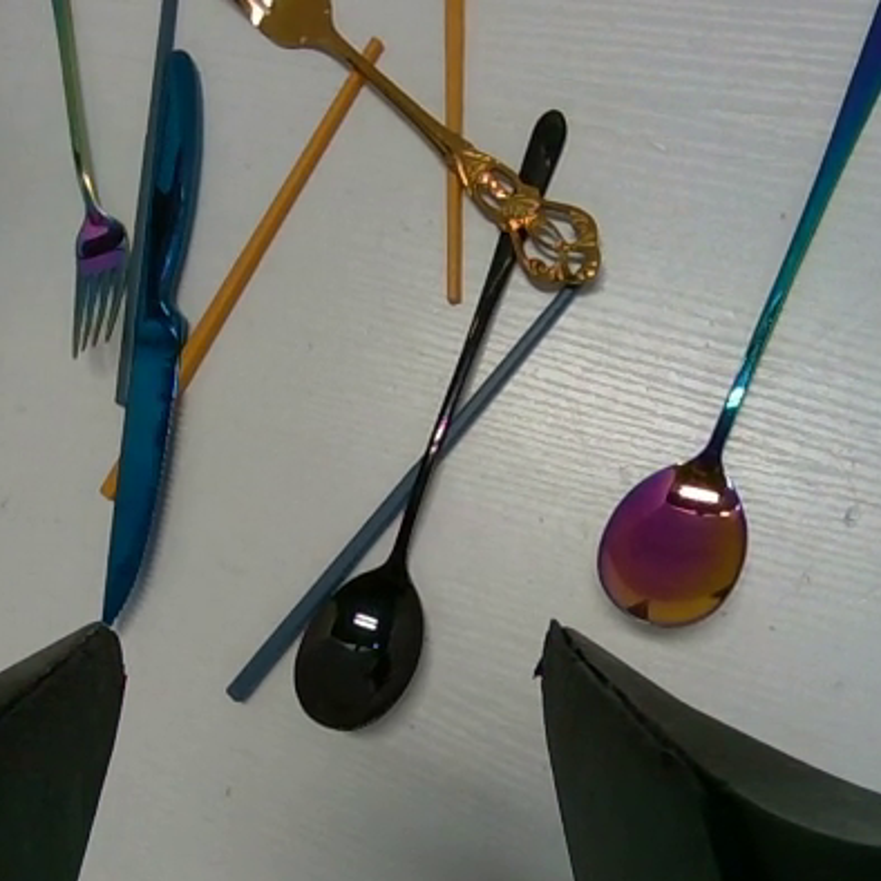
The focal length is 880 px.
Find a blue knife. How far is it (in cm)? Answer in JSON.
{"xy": [159, 329], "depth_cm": 32.0}
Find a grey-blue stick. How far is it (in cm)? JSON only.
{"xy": [472, 408], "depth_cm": 28.5}
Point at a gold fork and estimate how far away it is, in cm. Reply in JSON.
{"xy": [553, 235], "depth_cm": 27.8}
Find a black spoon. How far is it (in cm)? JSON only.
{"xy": [358, 654], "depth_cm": 27.3}
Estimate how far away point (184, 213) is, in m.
0.323
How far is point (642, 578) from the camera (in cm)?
24.7
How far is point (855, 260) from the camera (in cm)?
25.3
